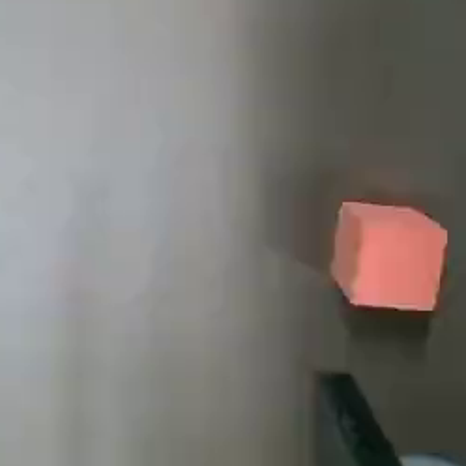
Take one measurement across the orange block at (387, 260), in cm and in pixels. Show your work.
Physical size ≈ 8.3 cm
Edges: (331, 254), (446, 268)
Size in the image = √((446 - 331)² + (268 - 254)²) = 116 px
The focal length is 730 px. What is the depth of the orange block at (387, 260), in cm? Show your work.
Depth = focal length · physical size / size in the image = 730 · 8.3 / 116 = 52.2 cm
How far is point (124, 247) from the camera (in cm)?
57.4
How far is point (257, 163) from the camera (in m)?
0.56
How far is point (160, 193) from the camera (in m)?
0.56
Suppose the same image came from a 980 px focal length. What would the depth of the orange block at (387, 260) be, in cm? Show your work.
Depth = focal length · physical size / size in the image = 980 · 8.3 / 116 = 70.1 cm
